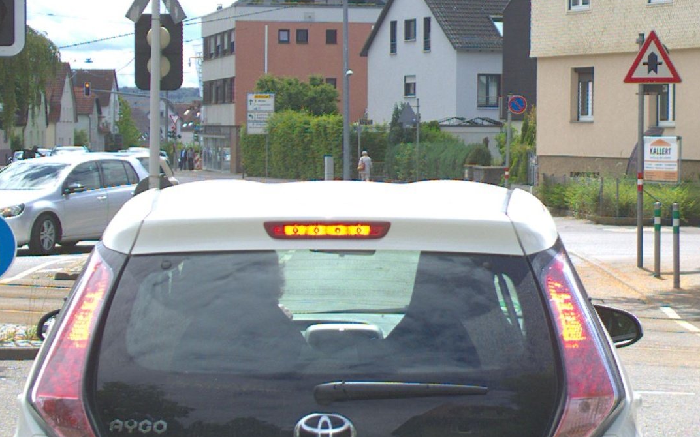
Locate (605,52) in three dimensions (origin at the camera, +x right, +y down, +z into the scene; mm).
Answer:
(6384, -4120, 55680)

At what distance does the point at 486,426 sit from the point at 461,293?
356 mm

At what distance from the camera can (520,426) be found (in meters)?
4.98

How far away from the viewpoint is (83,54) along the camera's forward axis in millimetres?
73441

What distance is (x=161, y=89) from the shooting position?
30.1m

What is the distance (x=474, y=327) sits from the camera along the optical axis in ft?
16.8

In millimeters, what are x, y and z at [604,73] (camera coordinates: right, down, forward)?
(6446, -3639, 56325)

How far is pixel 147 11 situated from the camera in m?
29.7

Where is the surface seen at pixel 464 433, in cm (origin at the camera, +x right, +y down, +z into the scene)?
(25, 47, 495)

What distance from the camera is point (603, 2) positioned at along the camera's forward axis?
2201 inches

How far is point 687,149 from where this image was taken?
49931 mm

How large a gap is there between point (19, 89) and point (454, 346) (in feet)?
225

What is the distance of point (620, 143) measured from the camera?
55265 mm

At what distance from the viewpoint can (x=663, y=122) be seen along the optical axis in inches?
2100
